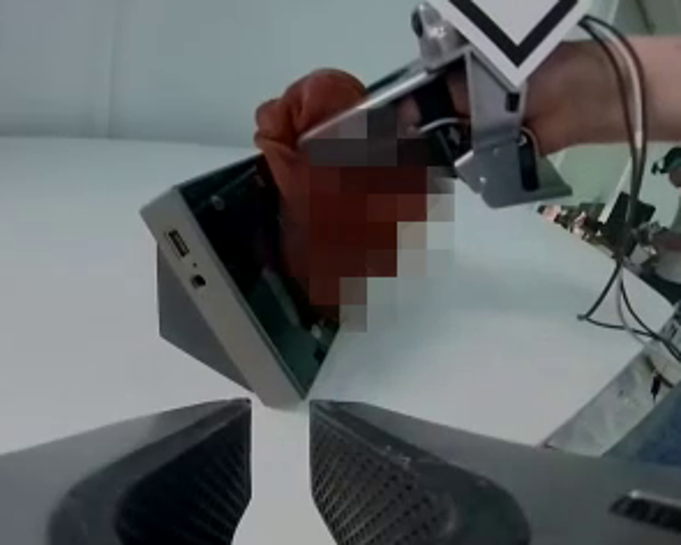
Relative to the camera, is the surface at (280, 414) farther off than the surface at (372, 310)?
nope
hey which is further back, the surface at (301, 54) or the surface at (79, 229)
the surface at (301, 54)
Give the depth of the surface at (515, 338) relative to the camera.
roughly 13 in
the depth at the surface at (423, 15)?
roughly 8 in
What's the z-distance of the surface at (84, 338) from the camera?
roughly 7 in
